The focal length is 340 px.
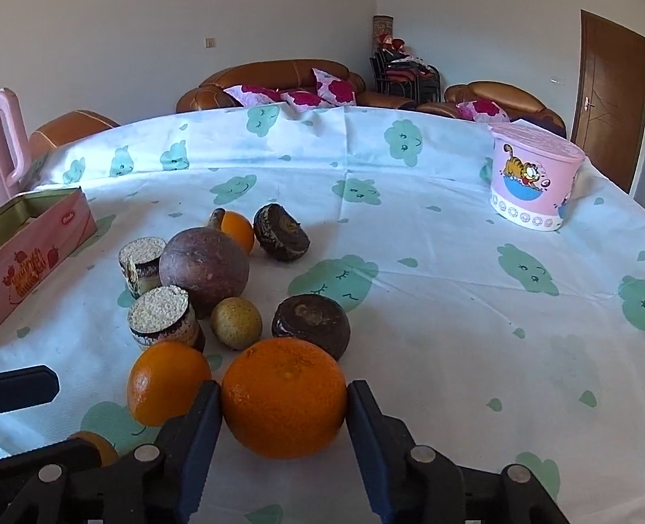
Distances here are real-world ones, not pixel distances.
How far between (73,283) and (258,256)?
0.147 meters

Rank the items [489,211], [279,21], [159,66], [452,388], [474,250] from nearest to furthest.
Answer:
[452,388] < [474,250] < [489,211] < [159,66] < [279,21]

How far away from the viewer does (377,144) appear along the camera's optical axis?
0.369 m

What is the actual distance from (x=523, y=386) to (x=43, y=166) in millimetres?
681

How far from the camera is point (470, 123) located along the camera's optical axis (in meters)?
0.382

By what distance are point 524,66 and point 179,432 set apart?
165.29 inches

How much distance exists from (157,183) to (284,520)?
0.377 metres

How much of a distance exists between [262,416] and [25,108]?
246.9cm

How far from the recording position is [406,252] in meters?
0.235

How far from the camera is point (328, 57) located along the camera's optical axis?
10.648 ft

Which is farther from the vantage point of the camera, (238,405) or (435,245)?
(435,245)

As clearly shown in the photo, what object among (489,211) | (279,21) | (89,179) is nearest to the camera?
(489,211)

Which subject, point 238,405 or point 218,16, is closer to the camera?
point 238,405

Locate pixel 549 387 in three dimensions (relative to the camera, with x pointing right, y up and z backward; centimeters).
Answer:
(12.3, -6.1, -14.0)

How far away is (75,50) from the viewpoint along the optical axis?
1.456 meters

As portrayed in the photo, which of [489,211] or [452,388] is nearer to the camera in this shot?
[452,388]

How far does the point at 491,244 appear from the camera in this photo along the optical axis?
9.94 inches

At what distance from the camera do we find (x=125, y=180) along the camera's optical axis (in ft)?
1.270

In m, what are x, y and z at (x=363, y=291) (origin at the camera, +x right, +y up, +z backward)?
(0.024, -0.017, -0.200)

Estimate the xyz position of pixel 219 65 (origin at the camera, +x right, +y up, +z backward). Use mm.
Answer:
(-802, 1689, -2400)

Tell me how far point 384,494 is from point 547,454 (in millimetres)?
105

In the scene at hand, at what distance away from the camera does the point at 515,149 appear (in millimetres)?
256

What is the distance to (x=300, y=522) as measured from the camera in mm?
93
